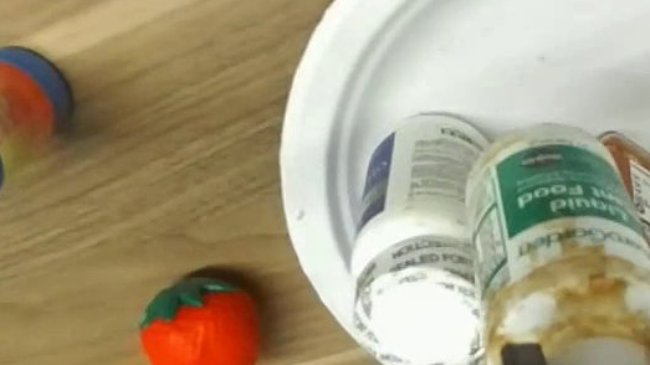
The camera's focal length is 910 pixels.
When you look at this photo, can you tell me which of the two, the spot at pixel column 73, row 193 or the spot at pixel column 558, row 183, is positioned farther away from the camera that took it? The spot at pixel column 73, row 193
Estimate the camera's range to the spot at pixel column 291, row 94. Measure in meters. No need to be exact. 0.30 metres
depth from camera for the spot at pixel column 515, row 224
Measure in meters. No need to be exact. 0.19 metres
Find the depth of the spot at pixel column 229, row 343. Measure in meters. No need to be exact. 0.35 metres
Which of the spot at pixel column 639, row 202 and the spot at pixel column 16, row 364 is at the front, depth-wise? The spot at pixel column 639, row 202
Roughly how far is the spot at pixel column 558, row 183 from the spot at pixel column 291, row 94 in the actual scene? Measure in meters. No need to be exact. 0.12 metres
Find the distance between the spot at pixel column 229, row 343 and the spot at pixel column 16, row 364. Measure in meters. No need to be exact. 0.13 metres
